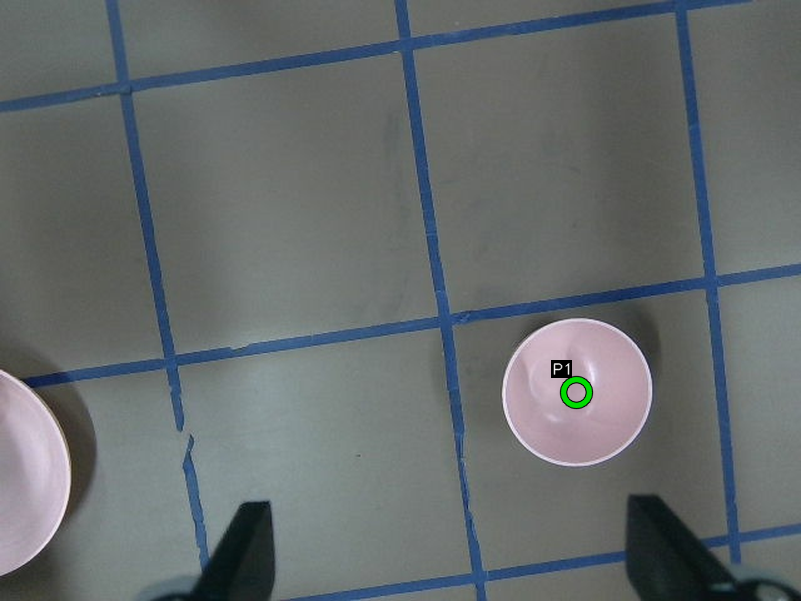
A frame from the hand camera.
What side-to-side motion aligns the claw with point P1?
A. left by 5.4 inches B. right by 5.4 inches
B. right by 5.4 inches
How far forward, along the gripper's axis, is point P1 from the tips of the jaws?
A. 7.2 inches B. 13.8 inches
B. 13.8 inches
